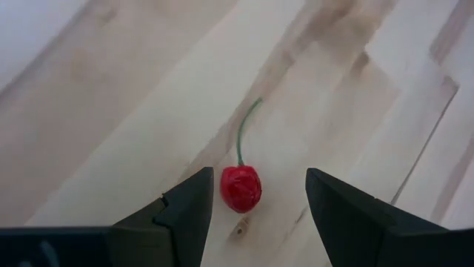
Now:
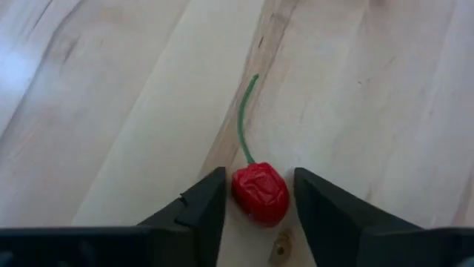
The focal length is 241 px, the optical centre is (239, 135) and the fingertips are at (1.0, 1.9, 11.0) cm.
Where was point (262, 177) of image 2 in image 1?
[246, 177]
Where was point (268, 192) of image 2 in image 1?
[248, 188]
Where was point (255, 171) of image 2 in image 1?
[242, 171]
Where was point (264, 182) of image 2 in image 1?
[247, 181]
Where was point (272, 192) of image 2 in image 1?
[251, 189]
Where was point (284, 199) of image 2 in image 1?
[258, 195]
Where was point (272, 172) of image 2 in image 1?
[254, 174]
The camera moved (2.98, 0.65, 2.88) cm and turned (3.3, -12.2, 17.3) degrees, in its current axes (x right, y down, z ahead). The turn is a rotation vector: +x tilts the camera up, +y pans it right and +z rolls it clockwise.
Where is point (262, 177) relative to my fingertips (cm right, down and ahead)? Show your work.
Match in image 1: (246, 177)
Lens distortion: small
Corrected for the turn = (246, 177) rotated by (-3.3, 12.2, -17.3) degrees = (313, 181)
Disparity in x = 313 - 262 = 51 px
Pixels from centre = 313 - 239 = 74 px
Depth = (focal length * move right - pixels from centre * move ahead) / disparity = (241 * 2.98 - 74 * 2.88) / 51 = (718.18 - 213.12) / 51 = 505.06 / 51 = 9.9 cm
Right of the camera = (x - centre x) * depth / focal length = (262 - 239) * 9.9 / 241 = 0.9 cm
Down from the camera = (y - centre y) * depth / focal length = (177 - 135) * 9.9 / 241 = 1.7 cm
Offset = (right, down, depth) - fingertips = (0.9, 1.7, 9.9) - (1.0, 1.9, 11.0) = (-0.1, -0.2, -1.1) cm
Between the fingers? yes
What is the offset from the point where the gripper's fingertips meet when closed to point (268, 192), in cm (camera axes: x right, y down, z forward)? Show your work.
Match in image 1: (248, 188)
Lens distortion: small
Corrected for the turn = (248, 188) rotated by (-3.3, 12.2, -17.3) degrees = (319, 192)
Disparity in x = 319 - 268 = 51 px
Pixels from centre = 319 - 239 = 80 px
Depth = (focal length * move right - pixels from centre * move ahead) / disparity = (241 * 2.98 - 80 * 2.88) / 51 = (718.18 - 230.4) / 51 = 487.78 / 51 = 9.6 cm
Right of the camera = (x - centre x) * depth / focal length = (268 - 239) * 9.6 / 241 = 1.2 cm
Down from the camera = (y - centre y) * depth / focal length = (192 - 135) * 9.6 / 241 = 2.3 cm
Offset = (right, down, depth) - fingertips = (1.2, 2.3, 9.6) - (1.0, 1.9, 11.0) = (0.2, 0.4, -1.4) cm
Between the fingers? yes
